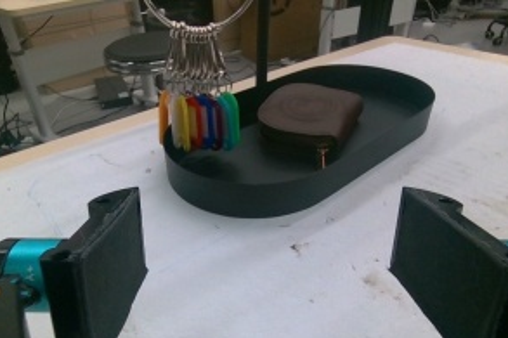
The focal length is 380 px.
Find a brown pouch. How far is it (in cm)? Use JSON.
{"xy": [307, 115], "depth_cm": 34.5}
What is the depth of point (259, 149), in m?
0.35
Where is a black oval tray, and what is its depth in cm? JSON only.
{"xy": [255, 193], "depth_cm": 26.0}
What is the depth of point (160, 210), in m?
0.29
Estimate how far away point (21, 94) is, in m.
2.26
